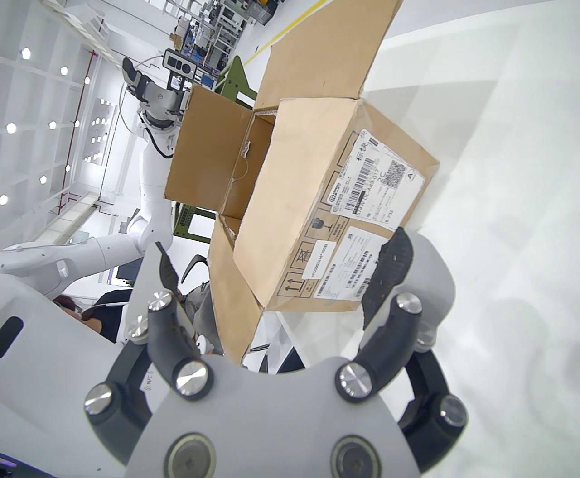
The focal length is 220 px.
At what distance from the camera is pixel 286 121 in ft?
0.878

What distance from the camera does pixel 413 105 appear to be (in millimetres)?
308

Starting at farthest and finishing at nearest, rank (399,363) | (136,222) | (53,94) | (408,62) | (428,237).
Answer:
1. (53,94)
2. (136,222)
3. (408,62)
4. (428,237)
5. (399,363)

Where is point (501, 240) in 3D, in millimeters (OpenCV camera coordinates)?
(221, 12, 197)

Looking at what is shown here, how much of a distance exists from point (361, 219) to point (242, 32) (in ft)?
19.583

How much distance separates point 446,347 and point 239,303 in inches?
10.02

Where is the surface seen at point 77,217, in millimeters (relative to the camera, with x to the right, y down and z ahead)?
(-4947, -275, 5023)

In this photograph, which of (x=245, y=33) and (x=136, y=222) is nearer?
(x=136, y=222)

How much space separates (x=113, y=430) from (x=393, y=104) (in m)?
0.450

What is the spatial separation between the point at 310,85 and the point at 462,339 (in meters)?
0.328

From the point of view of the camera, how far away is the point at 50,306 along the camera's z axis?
0.354 m

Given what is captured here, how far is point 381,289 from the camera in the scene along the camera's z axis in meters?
0.086

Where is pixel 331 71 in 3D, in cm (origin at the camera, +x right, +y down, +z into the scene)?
(5.2, -16.3, 21.7)

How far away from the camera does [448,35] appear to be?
0.274 m

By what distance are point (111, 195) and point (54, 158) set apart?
142.7 centimetres

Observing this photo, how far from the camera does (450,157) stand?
25.3cm

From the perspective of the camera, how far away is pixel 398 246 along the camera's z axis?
0.089 metres

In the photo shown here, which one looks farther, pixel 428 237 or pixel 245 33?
pixel 245 33

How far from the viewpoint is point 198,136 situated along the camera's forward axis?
409mm

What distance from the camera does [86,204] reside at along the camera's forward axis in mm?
5245

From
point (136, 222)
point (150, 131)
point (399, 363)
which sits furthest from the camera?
point (136, 222)

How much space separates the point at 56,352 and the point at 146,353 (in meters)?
0.406

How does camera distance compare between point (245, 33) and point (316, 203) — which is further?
point (245, 33)
